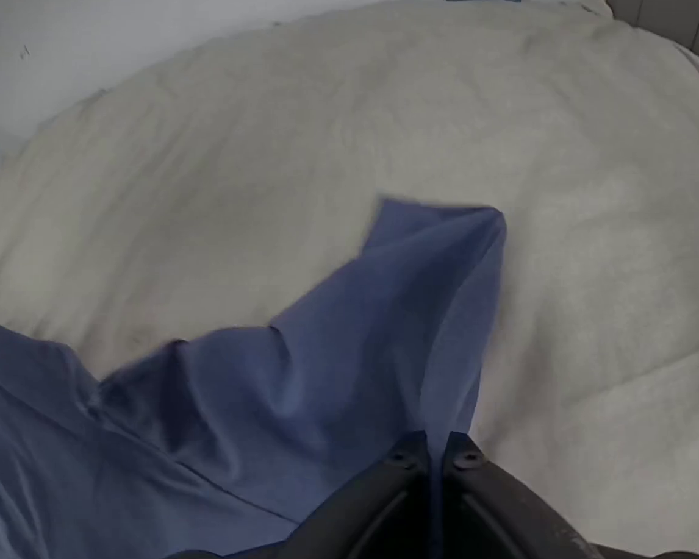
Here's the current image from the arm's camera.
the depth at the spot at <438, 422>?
11.2 centimeters
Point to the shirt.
<302, 386>
